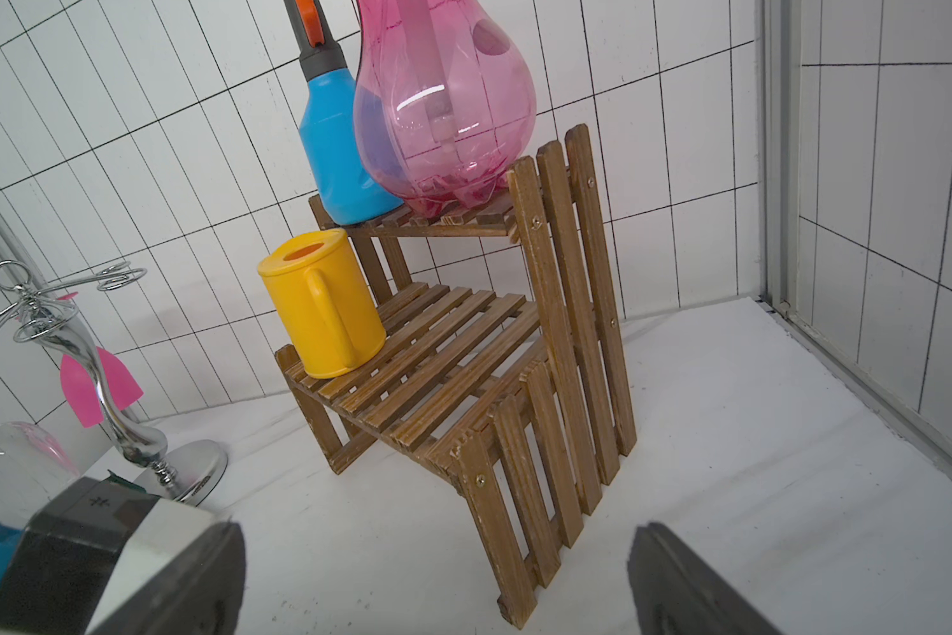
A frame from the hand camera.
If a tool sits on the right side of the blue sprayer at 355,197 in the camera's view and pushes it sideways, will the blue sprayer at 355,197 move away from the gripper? Yes
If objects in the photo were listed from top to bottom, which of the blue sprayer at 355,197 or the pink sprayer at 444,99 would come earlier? The pink sprayer
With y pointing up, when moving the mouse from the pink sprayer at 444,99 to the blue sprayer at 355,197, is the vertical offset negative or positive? Negative
